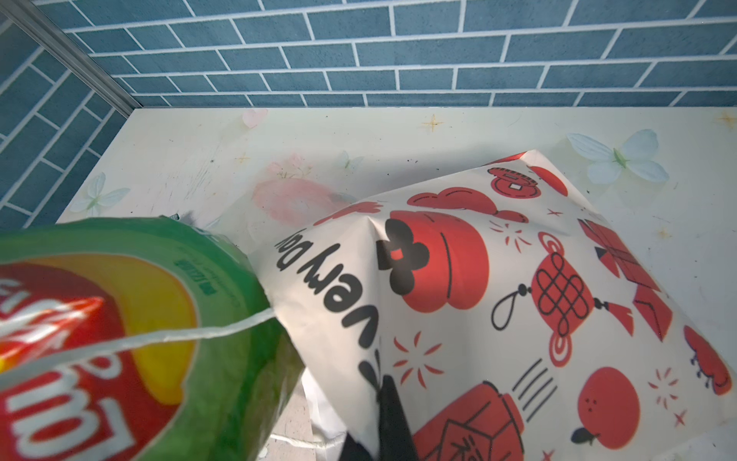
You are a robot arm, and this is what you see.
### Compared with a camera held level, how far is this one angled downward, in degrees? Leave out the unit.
61

